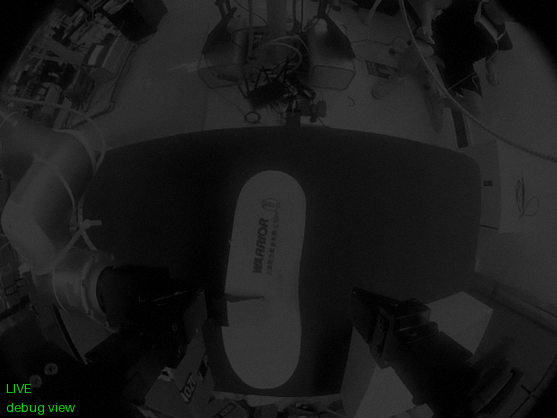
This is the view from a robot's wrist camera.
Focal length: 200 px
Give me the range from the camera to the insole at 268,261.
7.1 in
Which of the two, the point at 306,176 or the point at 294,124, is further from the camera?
the point at 294,124
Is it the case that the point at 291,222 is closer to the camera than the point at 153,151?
yep
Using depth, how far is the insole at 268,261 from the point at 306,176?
8.4 in
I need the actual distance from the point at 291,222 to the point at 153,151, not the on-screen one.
14.0 in
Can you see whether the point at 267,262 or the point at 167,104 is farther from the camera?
the point at 167,104
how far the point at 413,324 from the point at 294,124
39.3 in
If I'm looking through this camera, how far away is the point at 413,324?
2.2 in
